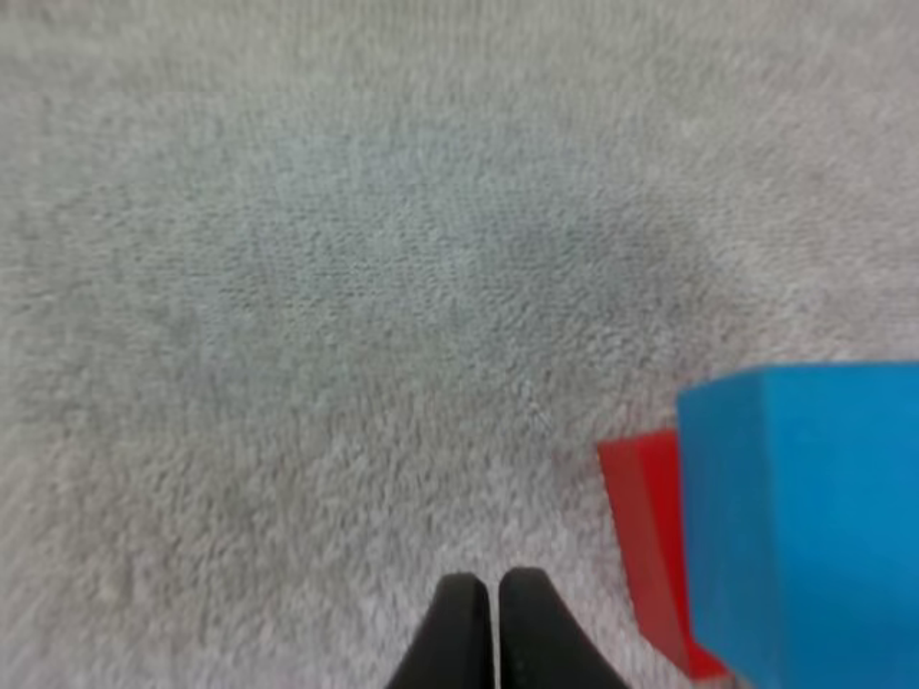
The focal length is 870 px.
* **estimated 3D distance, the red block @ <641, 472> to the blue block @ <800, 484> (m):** 0.047
